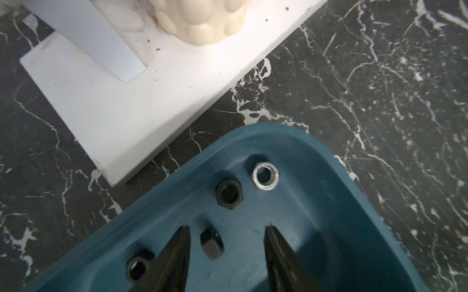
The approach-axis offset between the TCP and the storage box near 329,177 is 21 millimeters.
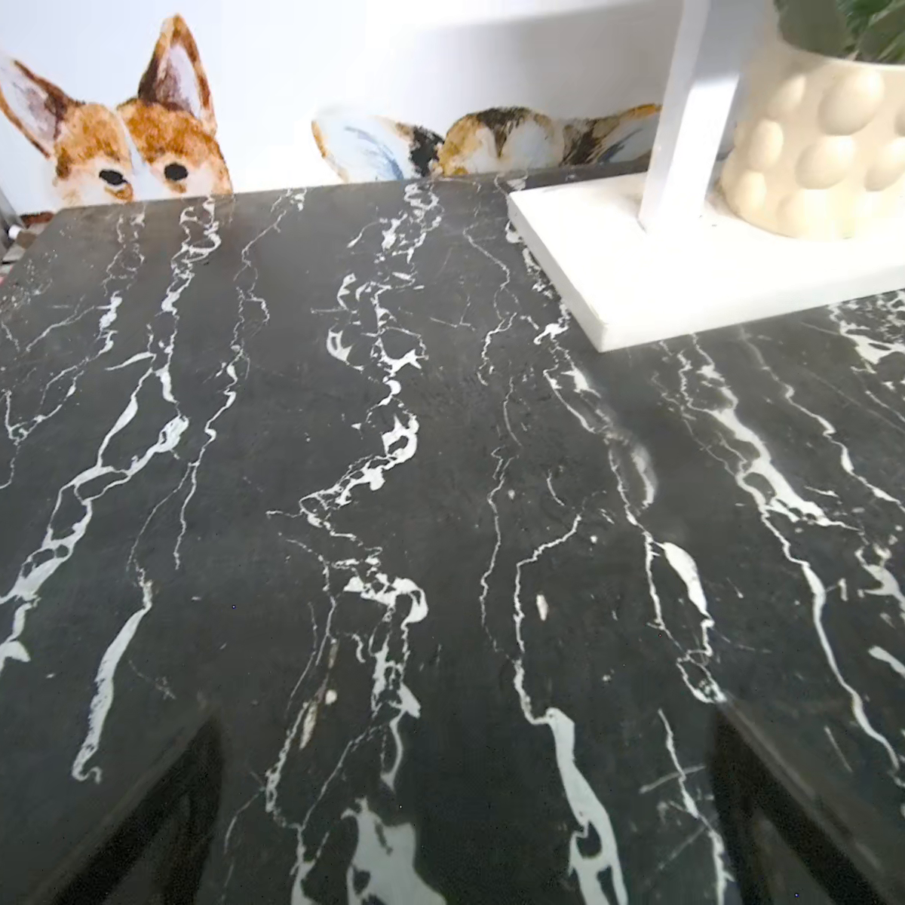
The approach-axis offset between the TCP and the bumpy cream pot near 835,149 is 237 millimeters.
